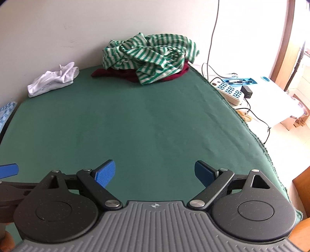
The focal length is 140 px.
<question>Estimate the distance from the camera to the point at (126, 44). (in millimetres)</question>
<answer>497</answer>
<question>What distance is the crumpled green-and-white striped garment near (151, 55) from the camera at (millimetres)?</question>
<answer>439</answer>
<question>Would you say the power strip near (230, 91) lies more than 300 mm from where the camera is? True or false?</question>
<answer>true</answer>
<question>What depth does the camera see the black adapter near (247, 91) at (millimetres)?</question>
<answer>585</answer>
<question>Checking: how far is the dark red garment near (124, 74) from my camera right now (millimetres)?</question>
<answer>470</answer>
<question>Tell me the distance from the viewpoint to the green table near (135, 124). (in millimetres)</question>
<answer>334</answer>
